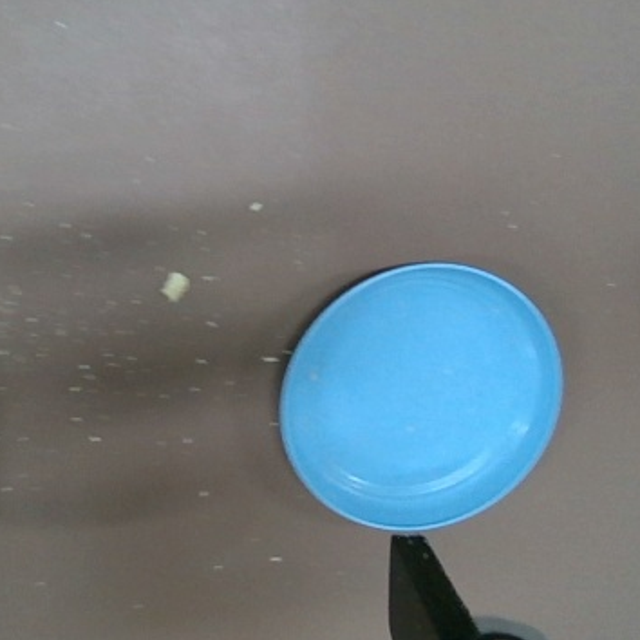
Operator: The blue plate: how wide, in centimetres? Digits only.
Robot: 19.9
Operator: depth from camera for the blue plate
In centimetres, please. Digits only.
Robot: 49.9
